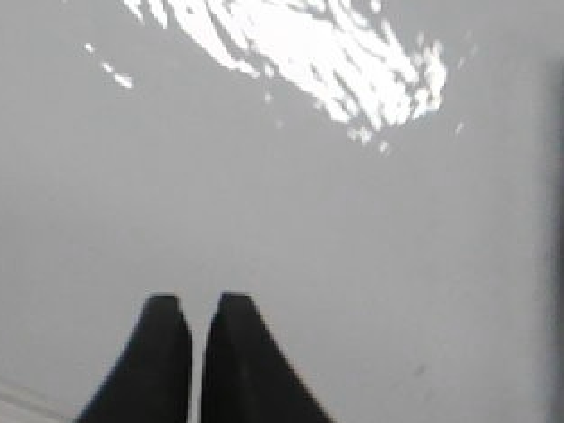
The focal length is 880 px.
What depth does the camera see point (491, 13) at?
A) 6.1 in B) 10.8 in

B)

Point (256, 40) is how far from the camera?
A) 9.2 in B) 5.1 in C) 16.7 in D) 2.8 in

A)

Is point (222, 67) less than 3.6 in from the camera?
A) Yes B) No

B)

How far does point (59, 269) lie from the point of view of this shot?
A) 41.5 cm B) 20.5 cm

B)

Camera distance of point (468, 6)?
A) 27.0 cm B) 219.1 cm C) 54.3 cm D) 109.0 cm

A)

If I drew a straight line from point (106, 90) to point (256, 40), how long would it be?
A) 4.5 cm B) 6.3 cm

A)

